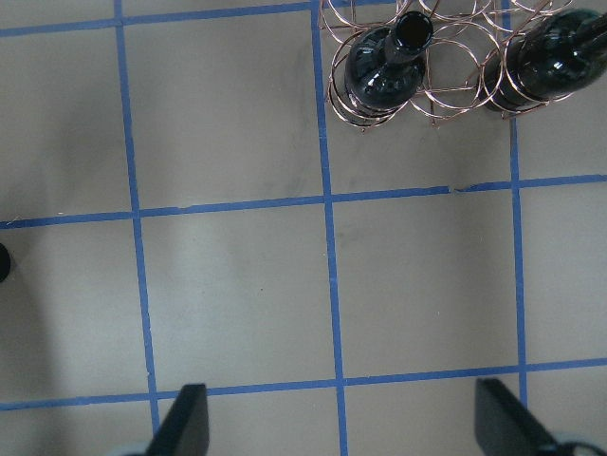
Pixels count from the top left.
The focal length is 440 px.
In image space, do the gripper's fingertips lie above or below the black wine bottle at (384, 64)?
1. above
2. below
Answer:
2
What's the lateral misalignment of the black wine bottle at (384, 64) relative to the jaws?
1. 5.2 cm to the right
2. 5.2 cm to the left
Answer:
1
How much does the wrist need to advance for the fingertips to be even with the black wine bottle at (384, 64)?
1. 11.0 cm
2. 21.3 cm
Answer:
2
